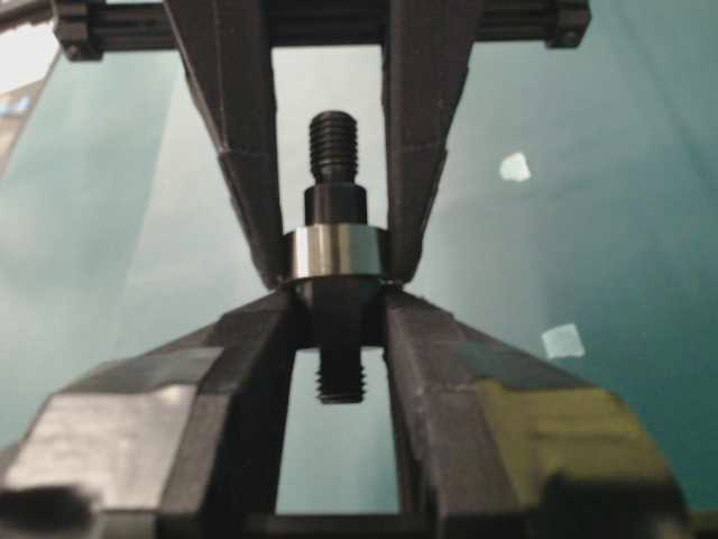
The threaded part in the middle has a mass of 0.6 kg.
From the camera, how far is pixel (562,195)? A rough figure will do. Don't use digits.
twenty-nine centimetres

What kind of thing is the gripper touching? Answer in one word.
Shaft

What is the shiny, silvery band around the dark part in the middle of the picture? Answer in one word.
Ring

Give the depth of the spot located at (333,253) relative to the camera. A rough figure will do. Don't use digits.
sixteen centimetres

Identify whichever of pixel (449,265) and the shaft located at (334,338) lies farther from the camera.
pixel (449,265)

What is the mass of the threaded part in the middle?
The threaded part has a mass of 0.6 kg.

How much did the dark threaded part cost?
Can't tell from a photo.

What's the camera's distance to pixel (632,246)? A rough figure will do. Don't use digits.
twenty-six centimetres

